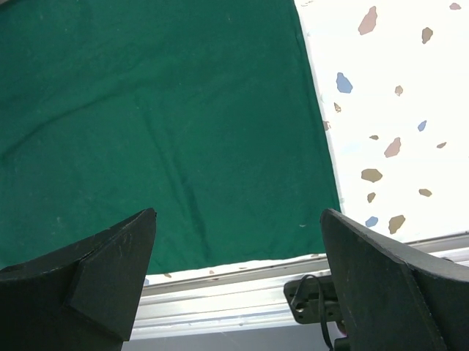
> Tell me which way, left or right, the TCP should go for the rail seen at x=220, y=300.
Left, judging by the image.
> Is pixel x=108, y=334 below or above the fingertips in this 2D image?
In the 2D image, pixel x=108, y=334 is below the fingertips.
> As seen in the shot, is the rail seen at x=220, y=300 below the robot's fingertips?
Yes.
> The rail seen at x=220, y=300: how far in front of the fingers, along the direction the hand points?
I'd say 5.1 centimeters.
